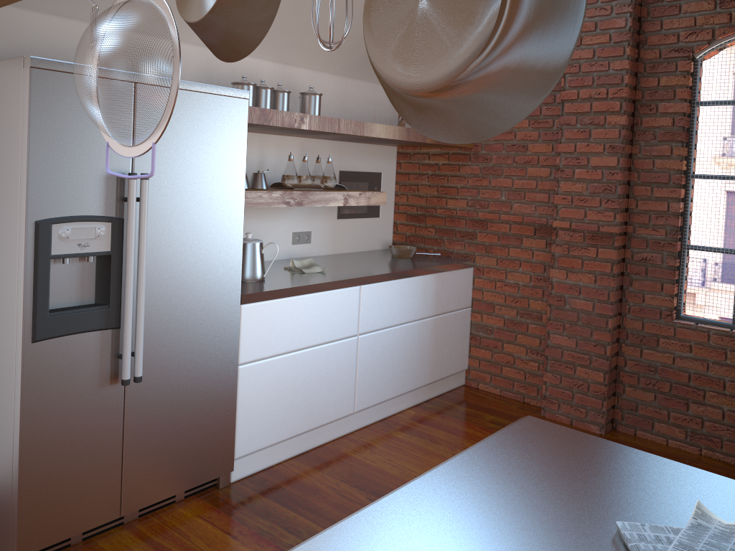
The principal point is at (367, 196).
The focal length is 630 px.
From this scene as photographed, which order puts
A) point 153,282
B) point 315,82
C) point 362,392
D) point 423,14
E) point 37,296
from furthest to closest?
point 315,82 → point 362,392 → point 153,282 → point 37,296 → point 423,14

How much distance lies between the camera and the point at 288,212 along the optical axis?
13.0ft

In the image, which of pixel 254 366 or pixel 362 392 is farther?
pixel 362 392

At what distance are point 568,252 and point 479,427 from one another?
1.14m

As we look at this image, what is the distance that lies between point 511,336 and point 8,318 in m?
2.97

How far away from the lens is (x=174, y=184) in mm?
2511

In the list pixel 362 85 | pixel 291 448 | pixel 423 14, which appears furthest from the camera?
pixel 362 85

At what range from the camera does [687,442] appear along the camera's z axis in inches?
136

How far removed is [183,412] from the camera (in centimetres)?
261

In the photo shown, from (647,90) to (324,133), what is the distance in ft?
6.08

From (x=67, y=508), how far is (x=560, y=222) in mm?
2859

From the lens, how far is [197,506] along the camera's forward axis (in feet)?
8.71

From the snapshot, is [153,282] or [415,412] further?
[415,412]

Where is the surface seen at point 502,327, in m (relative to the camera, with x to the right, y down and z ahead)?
(0.90, 0.87, 4.19)

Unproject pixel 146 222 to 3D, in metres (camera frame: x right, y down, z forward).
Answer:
(-0.83, 0.10, 2.37)

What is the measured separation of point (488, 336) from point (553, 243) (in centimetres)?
86

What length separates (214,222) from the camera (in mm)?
2671

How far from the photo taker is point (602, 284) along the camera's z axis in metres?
3.61

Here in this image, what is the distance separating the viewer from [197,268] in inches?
103

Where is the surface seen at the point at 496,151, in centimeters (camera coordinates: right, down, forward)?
(86, -30, 421)

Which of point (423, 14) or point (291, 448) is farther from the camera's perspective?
point (291, 448)

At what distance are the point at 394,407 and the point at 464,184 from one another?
61.3 inches

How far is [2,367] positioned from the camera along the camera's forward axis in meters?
2.22
